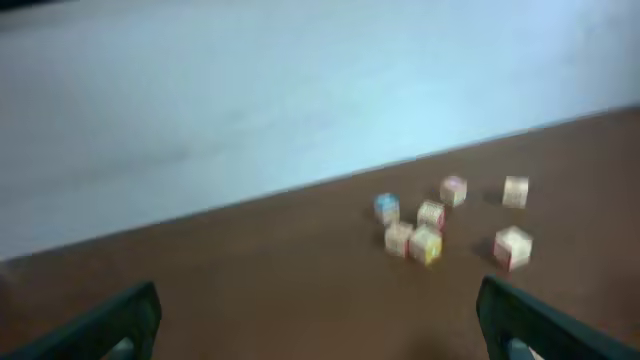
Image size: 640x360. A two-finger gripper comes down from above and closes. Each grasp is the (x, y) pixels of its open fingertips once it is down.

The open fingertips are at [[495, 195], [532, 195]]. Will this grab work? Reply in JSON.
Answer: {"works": true}

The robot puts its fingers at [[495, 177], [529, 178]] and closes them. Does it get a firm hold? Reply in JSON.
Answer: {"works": false, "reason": "misses"}

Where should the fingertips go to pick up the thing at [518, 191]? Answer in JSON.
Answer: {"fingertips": [[496, 196], [533, 199]]}

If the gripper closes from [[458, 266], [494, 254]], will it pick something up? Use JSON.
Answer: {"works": false, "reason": "finger_hits_object"}

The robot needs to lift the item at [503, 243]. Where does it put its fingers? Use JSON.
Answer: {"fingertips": [[481, 238], [539, 272]]}

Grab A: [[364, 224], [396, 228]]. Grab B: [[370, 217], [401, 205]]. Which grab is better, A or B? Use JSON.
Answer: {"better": "B", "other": "misses"}

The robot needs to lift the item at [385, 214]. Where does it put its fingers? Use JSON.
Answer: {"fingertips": [[369, 213], [405, 211]]}

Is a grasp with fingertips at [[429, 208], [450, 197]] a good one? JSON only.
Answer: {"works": false, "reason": "finger_hits_object"}

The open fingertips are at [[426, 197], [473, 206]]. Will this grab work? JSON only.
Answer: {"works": false, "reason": "slips"}

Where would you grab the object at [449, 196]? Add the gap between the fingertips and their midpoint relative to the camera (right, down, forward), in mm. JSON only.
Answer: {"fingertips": [[438, 202], [468, 188]], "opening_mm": 64, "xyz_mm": [219, 24, 535]}

